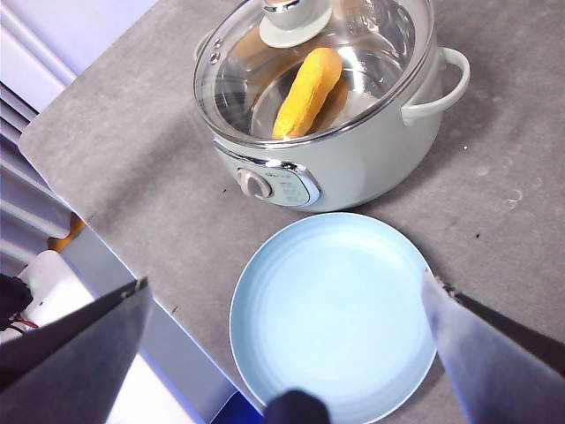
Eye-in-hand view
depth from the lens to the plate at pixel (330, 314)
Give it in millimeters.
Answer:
389mm.
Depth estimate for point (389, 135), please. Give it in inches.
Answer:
13.7in.
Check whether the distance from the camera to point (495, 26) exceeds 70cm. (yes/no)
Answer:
No.
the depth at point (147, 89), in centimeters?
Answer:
69.2cm.
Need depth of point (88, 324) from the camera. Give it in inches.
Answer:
3.7in.
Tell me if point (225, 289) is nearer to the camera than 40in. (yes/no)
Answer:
Yes.
